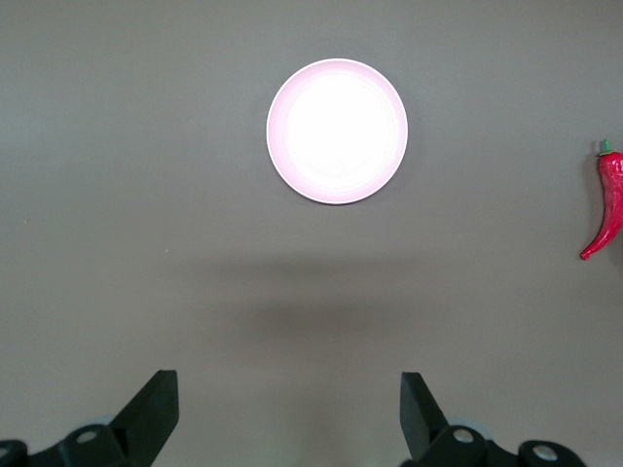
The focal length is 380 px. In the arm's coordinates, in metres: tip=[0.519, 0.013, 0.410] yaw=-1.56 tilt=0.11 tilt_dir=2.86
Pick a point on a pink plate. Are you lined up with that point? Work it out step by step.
Pink plate: at (336, 125)
Where the gripper would land: (316, 225)
Gap right in the image ~ 0.031 m
Gap up in the image ~ 0.144 m
Image right, in the arm's axes = (cos(yaw), sin(yaw)) = (cos(-1.56), sin(-1.56)) = (0.011, -1.000)
Image up, in the arm's axes = (-sin(yaw), cos(yaw)) = (1.000, 0.011)
Move = gap right * image right + gap up * image up = 0.031 * (0.011, -1.000) + 0.144 * (1.000, 0.011) = (0.144, -0.029) m
New position = tip + move = (0.519, 0.013) + (0.144, -0.029) = (0.663, -0.016) m
Length of the move = sqrt(0.144**2 + (-0.029)**2) = 0.147 m
Lined up (within 0.02 m)? 0.147 >= 0.02, so no
